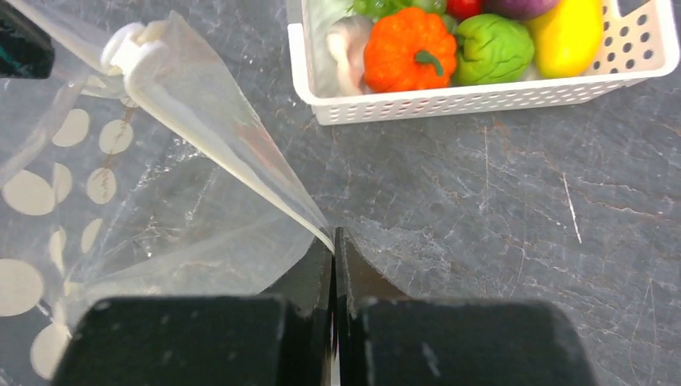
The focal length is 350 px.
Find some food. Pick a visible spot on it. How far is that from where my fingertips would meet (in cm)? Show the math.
Where the fingertips would meet: at (335, 233), depth ≈ 15.0 cm
Food: at (409, 48), depth ≈ 27.8 cm
Ahead = object depth − fingertip depth = 27.8 − 15.0 = 12.8 cm
Right of the fingertips ≈ 5.9 cm
Down from the fingertips ≈ -13.3 cm
Straight-line distance = √(ahead² + right² + down²) = √(12.8² + 5.9² + (-13.3)²) = 19.4 cm
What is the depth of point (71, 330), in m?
0.308
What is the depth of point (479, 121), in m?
0.340
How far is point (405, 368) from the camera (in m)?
0.030
